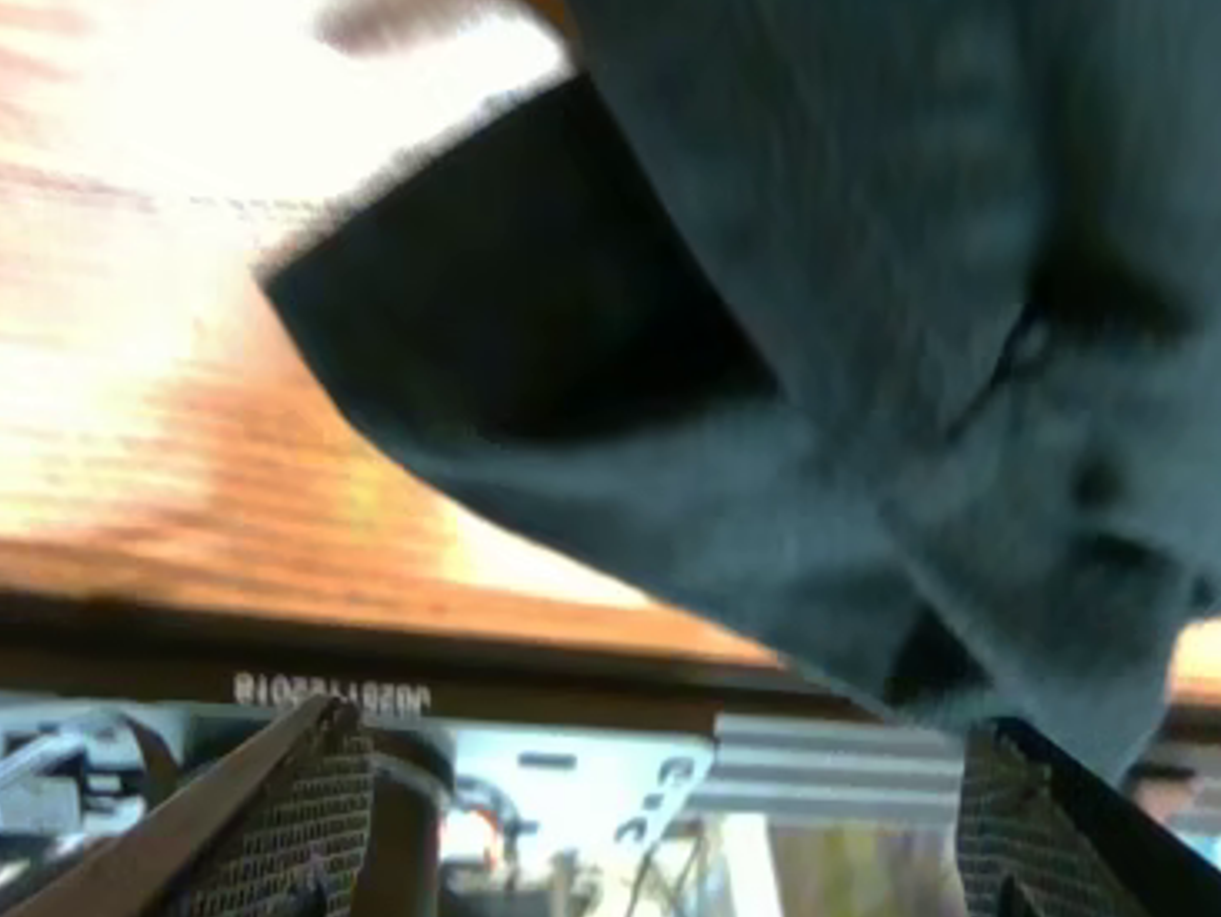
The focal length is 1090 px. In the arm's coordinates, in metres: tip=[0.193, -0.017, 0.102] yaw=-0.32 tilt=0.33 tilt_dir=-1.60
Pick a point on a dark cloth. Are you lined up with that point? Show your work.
Dark cloth: pixel (1112, 218)
Going straight down, the gripper lands at: (605, 103)
Error right in the picture: about 0.089 m
Error up in the picture: about -0.024 m
Picture right, in the arm's axes = (cos(yaw), sin(yaw)) = (cos(-0.32), sin(-0.32)) = (0.949, -0.315)
Picture up, in the arm's axes = (-sin(yaw), cos(yaw)) = (0.315, 0.949)
Move = error right * picture right + error up * picture up = 0.089 * (0.949, -0.315) + (-0.024) * (0.315, 0.949) = (0.077, -0.051) m
Goal = tip + move = (0.193, -0.017) + (0.077, -0.051) = (0.270, -0.068) m
Distance to move = sqrt(0.077^2 + (-0.051)^2) = 0.092 m
Lined up (within 0.02 m)? 0.092 >= 0.02, so no
